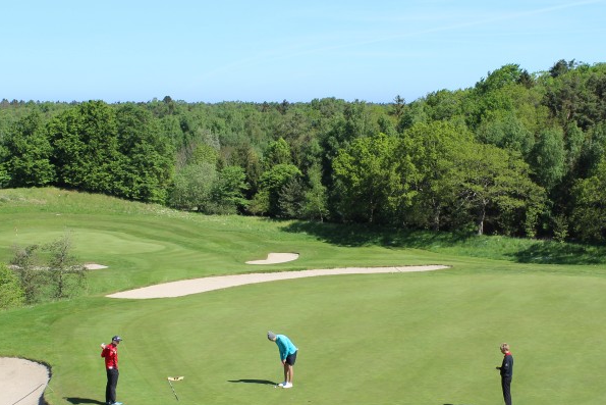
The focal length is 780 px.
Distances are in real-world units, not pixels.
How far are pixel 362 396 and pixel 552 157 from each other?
188 feet

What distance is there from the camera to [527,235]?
72.4 m

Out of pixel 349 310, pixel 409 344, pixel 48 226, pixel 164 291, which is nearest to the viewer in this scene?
pixel 409 344

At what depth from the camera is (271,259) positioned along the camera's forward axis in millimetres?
59143

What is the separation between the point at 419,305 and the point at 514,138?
50370mm

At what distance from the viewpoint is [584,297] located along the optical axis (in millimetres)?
33133

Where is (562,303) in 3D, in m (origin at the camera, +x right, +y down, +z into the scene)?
(10.86, 4.22, 32.03)

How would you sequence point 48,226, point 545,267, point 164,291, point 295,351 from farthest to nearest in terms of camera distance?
1. point 48,226
2. point 545,267
3. point 164,291
4. point 295,351

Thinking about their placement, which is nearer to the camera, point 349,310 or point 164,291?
point 349,310

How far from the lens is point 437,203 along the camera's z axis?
75.6 m

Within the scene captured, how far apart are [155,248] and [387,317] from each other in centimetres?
3516

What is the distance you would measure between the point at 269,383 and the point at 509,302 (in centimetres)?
1408

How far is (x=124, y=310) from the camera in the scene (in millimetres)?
32765

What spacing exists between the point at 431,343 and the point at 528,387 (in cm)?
484

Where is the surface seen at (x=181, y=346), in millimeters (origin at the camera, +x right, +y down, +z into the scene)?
(-4138, 4914, 26408)

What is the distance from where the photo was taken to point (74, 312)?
1253 inches

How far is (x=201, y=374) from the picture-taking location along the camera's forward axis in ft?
75.8

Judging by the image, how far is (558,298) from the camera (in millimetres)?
33005

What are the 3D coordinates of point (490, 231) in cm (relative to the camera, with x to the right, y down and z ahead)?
(1861, 285, 7664)

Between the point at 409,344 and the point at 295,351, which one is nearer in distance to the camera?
the point at 295,351

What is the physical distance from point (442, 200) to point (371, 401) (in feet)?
179

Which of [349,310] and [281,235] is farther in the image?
[281,235]

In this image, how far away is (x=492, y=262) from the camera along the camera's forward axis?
5842 centimetres
